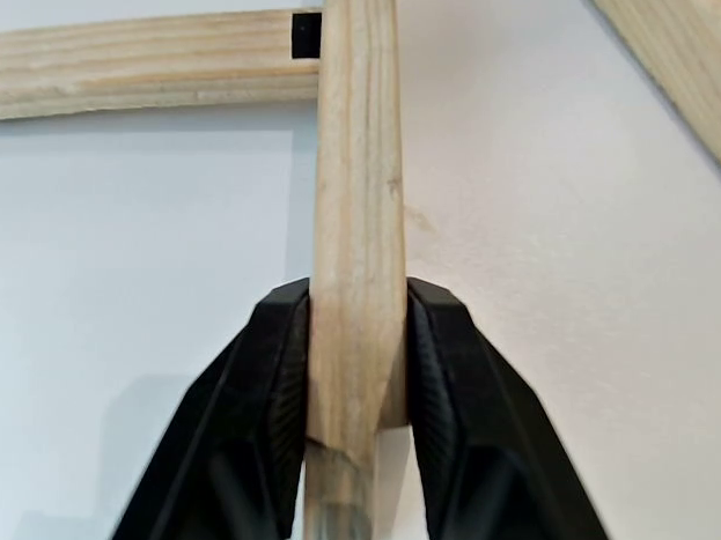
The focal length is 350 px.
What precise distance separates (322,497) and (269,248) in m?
0.072

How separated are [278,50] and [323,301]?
0.282 ft

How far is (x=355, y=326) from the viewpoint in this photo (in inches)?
3.01

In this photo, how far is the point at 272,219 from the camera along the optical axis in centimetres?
11.6

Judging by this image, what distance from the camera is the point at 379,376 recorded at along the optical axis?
73 mm

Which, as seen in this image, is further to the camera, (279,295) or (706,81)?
(706,81)

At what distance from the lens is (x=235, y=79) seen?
0.370 ft

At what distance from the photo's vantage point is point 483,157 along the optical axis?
12.4 centimetres

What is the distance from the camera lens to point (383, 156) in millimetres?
90

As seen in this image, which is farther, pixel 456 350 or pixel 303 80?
pixel 303 80

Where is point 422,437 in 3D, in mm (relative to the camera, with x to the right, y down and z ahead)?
(12, 33, 68)

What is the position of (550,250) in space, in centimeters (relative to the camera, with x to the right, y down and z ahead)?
(6.2, -0.6, 11.5)

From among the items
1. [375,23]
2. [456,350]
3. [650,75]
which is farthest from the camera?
[650,75]

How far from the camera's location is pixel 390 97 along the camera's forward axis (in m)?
0.096

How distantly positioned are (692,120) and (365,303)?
0.470ft

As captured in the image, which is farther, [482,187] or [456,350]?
[482,187]

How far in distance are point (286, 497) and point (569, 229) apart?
0.114m

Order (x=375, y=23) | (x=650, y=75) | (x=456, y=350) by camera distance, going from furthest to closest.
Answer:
(x=650, y=75) → (x=375, y=23) → (x=456, y=350)

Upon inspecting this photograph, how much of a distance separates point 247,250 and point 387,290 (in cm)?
5.5

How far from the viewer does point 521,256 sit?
0.114m

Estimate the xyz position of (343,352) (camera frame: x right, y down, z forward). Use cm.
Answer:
(-0.4, 1.8, 7.5)

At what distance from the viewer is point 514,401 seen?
0.058 m

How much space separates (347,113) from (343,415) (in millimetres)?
76
